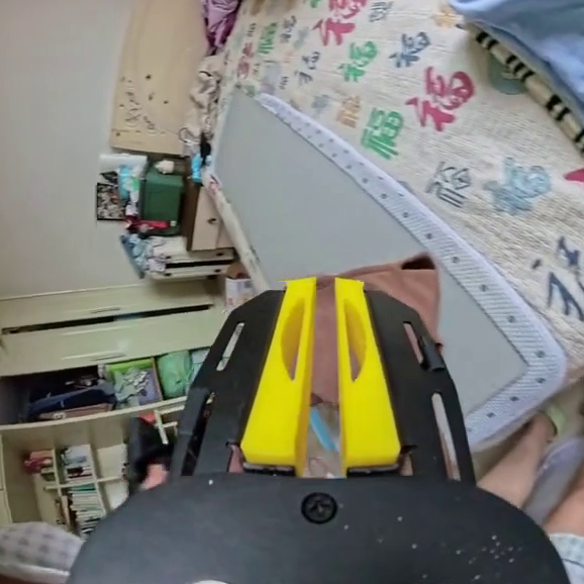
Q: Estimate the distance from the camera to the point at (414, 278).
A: The point at (414, 278) has a depth from the camera of 47.1 cm.
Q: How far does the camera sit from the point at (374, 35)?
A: The point at (374, 35) lies at roughly 49.7 cm from the camera.
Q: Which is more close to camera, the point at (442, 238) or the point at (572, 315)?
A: In this photo, of the point at (442, 238) and the point at (572, 315), the one closer to the camera is the point at (572, 315).
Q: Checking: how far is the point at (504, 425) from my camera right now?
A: The distance from the camera to the point at (504, 425) comes out to 37.2 cm.
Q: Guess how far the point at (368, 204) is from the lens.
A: From the lens, the point at (368, 204) is about 59.1 cm away.
